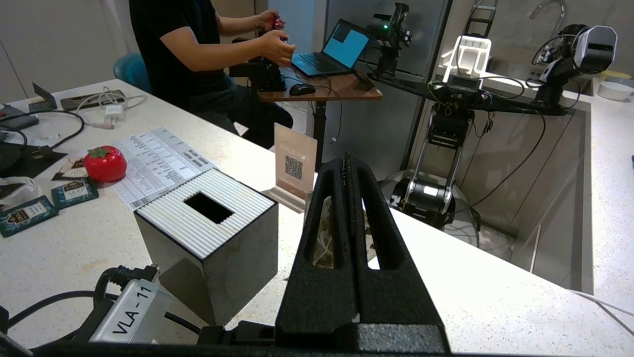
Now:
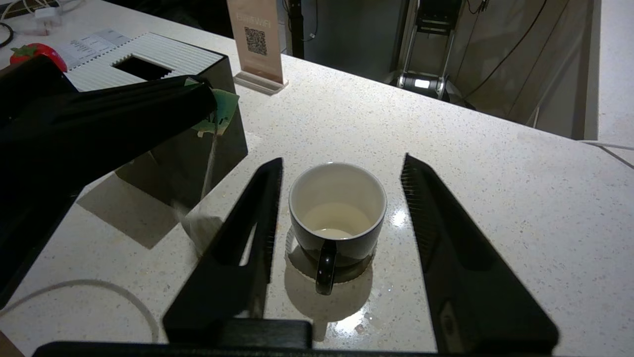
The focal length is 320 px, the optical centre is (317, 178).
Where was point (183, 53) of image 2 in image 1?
[241, 195]
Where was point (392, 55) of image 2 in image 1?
[403, 155]
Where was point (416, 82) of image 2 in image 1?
[425, 189]
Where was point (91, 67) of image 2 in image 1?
[168, 201]
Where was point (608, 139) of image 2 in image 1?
[604, 294]
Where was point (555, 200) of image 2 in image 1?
[556, 356]
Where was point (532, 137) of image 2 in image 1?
[532, 284]
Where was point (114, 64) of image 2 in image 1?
[185, 200]
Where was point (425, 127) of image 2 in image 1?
[436, 263]
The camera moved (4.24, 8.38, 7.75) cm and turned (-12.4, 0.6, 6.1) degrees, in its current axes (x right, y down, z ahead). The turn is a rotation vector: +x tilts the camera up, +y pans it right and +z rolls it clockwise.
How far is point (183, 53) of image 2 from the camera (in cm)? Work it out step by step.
Match in image 1: (241, 195)
Lens distortion: small
With the camera's turn undone = (241, 195) rotated by (12.4, -0.6, -6.1) degrees = (235, 134)
Shift in y = 134 − 53 = 81 px
Pixels from centre = 134 − 178 = -44 px
Depth = (focal length × move down − pixels from centre × move ahead) ÷ shift = (320 × 8.38 − (-44) × 7.75) ÷ 81 = (2681.6 − (-341)) ÷ 81 = 3022.6 ÷ 81 = 37.3 cm
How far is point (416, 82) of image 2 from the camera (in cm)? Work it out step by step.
Match in image 1: (425, 189)
Lens distortion: small
With the camera's turn undone = (425, 189) rotated by (12.4, -0.6, -6.1) degrees = (420, 108)
Shift in y = 108 − 82 = 26 px
Pixels from centre = 108 − 178 = -70 px
Depth = (focal length × move down − pixels from centre × move ahead) ÷ shift = (320 × 8.38 − (-70) × 7.75) ÷ 26 = (2681.6 − (-542.5)) ÷ 26 = 3224.1 ÷ 26 = 124.0 cm
